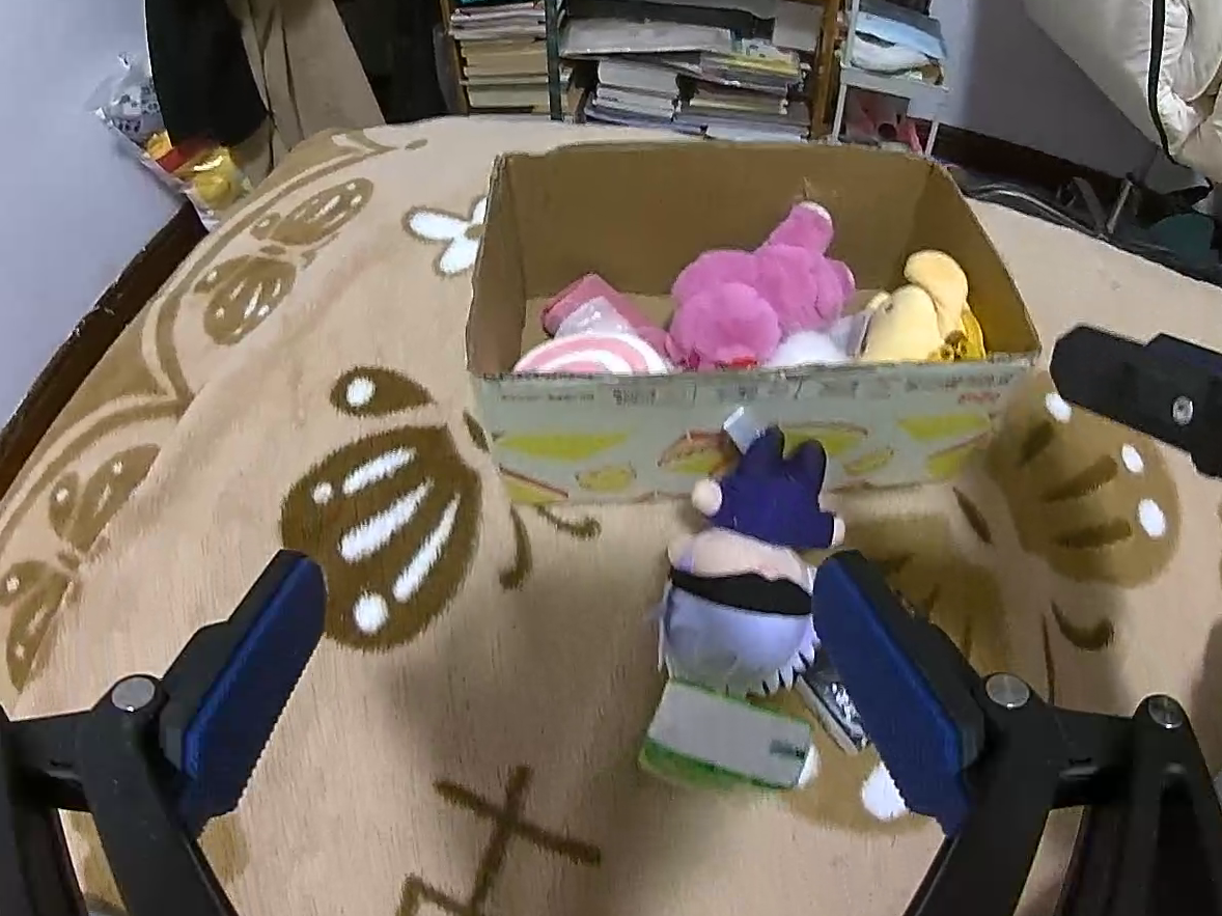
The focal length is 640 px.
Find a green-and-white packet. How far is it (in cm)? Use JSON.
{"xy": [730, 740], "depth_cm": 17.8}
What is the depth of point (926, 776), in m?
0.062
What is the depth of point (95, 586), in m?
0.277
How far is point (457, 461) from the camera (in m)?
0.327
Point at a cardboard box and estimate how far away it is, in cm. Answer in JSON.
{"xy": [666, 415], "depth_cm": 24.2}
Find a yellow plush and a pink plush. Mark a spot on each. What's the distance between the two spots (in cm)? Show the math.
Yellow plush: pixel (926, 315), depth ≈ 27.3 cm
Pink plush: pixel (750, 299), depth ≈ 30.1 cm
Difference across the image ≈ 8.4 cm
Depth difference = 30.1 - 27.3 = 2.8 cm
Straight-line distance = sqrt(difference across the image^2 + depth difference^2) = sqrt(8.4^2 + 2.8^2) = 8.9 cm
